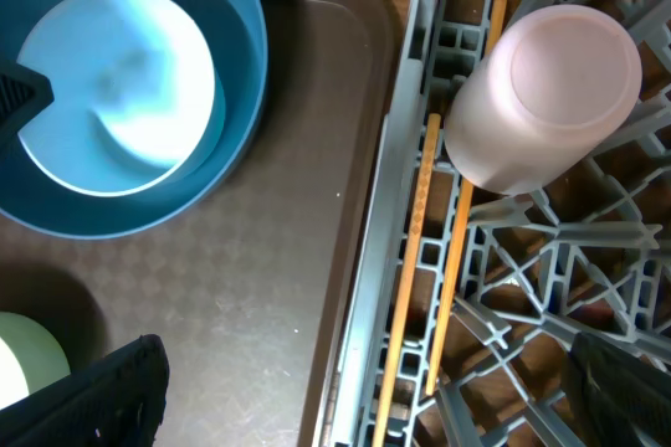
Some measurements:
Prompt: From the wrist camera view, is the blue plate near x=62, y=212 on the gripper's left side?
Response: yes

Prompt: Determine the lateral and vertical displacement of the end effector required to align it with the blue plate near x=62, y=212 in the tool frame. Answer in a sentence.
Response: You'd move 7 inches to the left and 1 inch down.

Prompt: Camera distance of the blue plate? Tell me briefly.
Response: Maybe 9 inches.

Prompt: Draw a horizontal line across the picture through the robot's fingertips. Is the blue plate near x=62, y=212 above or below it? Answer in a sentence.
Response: In the picture, the blue plate near x=62, y=212 is above the robot's fingertips.

